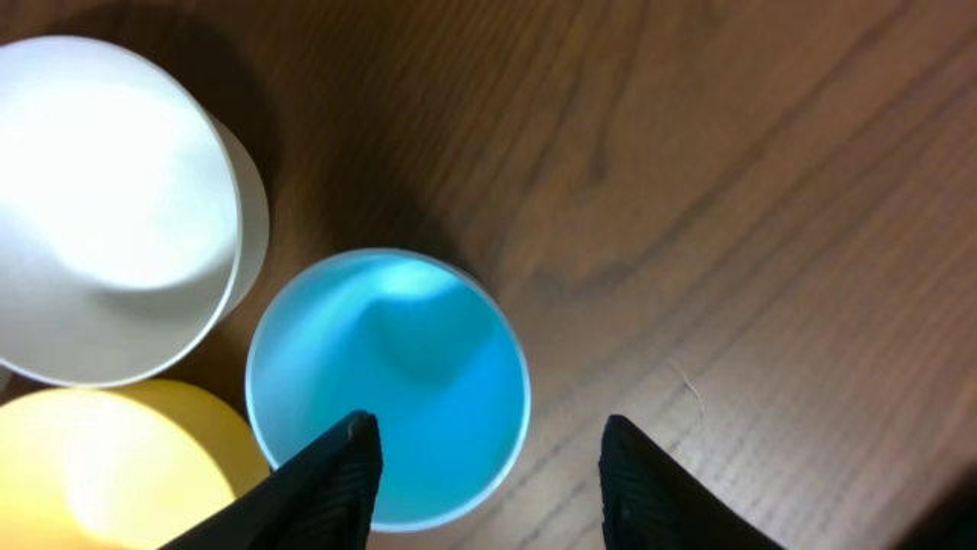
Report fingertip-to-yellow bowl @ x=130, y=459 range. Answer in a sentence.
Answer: The yellow bowl sits 8.3 inches from the gripper's fingertips.
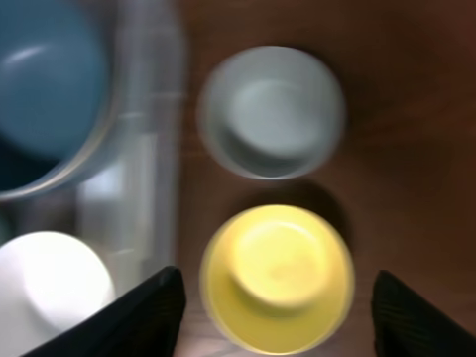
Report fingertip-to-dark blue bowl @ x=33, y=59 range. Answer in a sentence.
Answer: The dark blue bowl @ x=33, y=59 sits 13.3 inches from the gripper's fingertips.
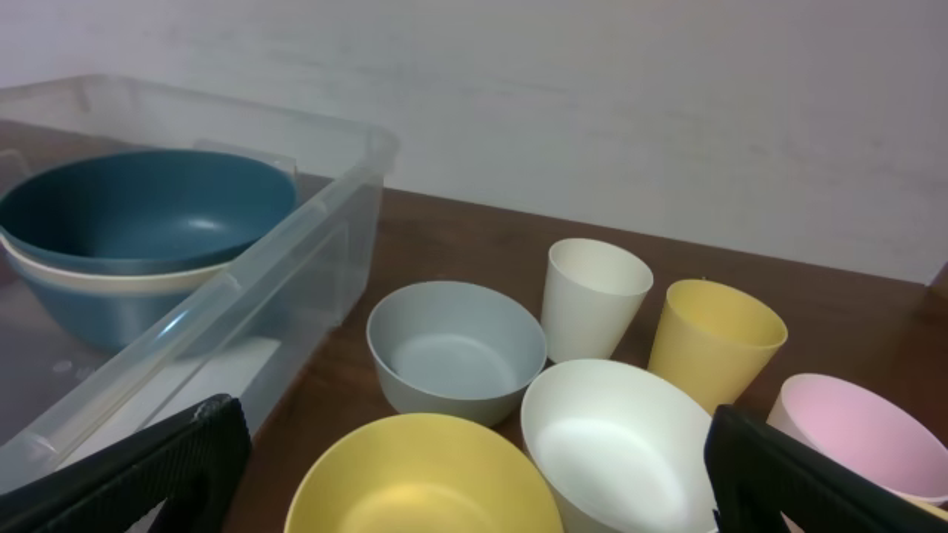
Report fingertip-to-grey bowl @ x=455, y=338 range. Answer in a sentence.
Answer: The grey bowl @ x=455, y=338 sits 11.3 inches from the gripper's fingertips.
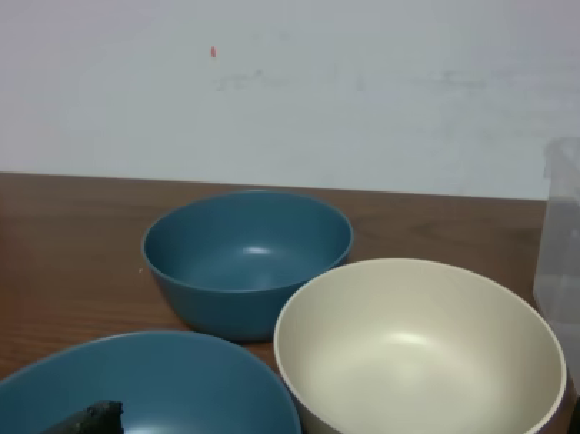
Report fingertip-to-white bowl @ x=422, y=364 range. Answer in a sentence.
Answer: The white bowl @ x=422, y=364 sits 10.1 inches from the gripper's fingertips.
